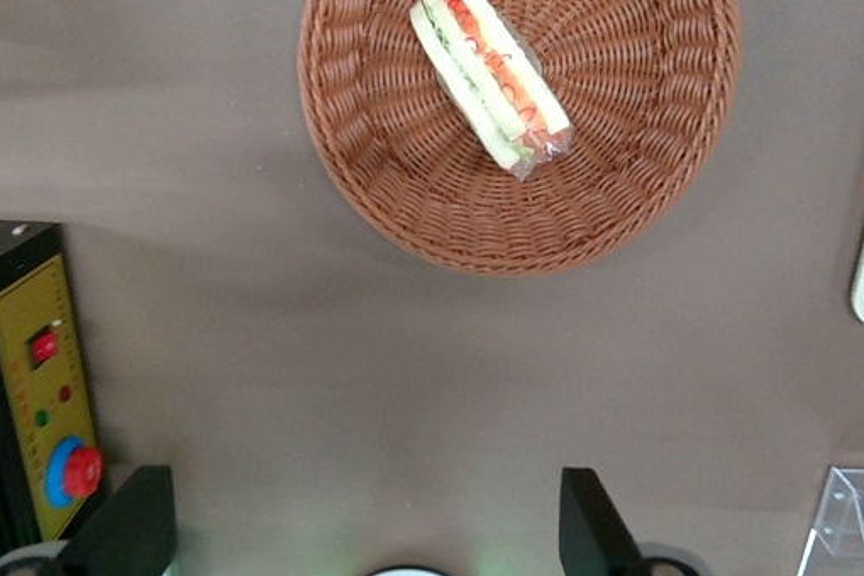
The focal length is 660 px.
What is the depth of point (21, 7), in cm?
48.9
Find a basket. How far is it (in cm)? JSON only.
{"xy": [382, 173], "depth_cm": 50.0}
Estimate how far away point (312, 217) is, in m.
0.544
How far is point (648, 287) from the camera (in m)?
0.558
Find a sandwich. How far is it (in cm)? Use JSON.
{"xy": [487, 73], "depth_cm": 40.5}
